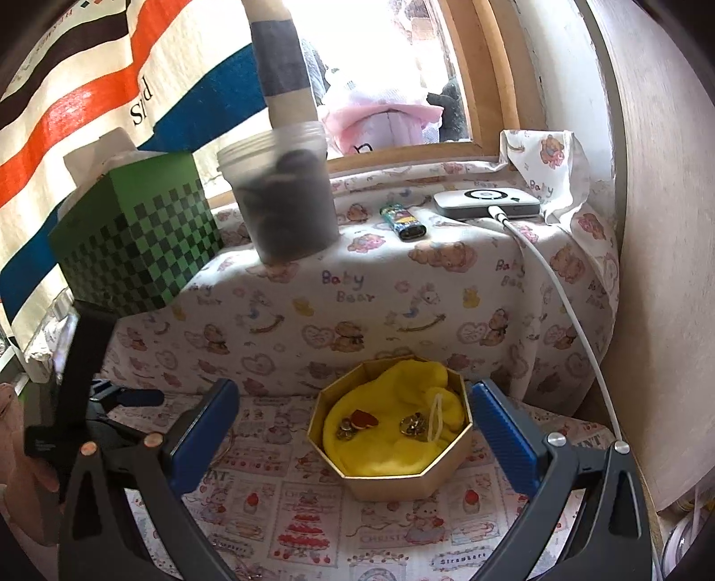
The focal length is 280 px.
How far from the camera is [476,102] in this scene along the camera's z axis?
24.4 centimetres

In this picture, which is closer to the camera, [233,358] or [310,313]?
[310,313]

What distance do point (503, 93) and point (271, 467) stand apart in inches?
18.39

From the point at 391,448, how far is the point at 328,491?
0.205ft

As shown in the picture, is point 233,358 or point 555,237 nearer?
point 555,237

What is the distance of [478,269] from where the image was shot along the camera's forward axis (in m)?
0.187

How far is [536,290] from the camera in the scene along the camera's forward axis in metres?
0.176

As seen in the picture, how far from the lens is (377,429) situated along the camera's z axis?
20.4cm

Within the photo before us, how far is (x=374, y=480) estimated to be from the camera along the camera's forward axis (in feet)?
0.464

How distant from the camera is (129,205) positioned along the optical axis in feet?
0.508

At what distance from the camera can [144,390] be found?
21.3 cm

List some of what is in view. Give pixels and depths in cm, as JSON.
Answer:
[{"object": "gold octagonal box", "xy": [393, 485], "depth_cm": 14.2}, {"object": "green checkered box", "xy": [134, 250], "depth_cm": 16.8}, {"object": "lighter", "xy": [405, 221], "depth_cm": 21.0}, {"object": "plastic jar", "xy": [286, 210], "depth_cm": 19.5}]

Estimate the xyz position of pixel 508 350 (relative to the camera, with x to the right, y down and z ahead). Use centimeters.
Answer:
(14.6, 4.6, 22.9)

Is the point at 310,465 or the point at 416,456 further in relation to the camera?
the point at 310,465

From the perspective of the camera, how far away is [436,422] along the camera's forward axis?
0.592 ft

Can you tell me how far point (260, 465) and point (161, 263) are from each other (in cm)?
20.2

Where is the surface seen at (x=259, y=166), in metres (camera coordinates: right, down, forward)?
(-0.070, -0.097, 0.172)

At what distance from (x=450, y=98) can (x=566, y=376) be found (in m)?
0.378
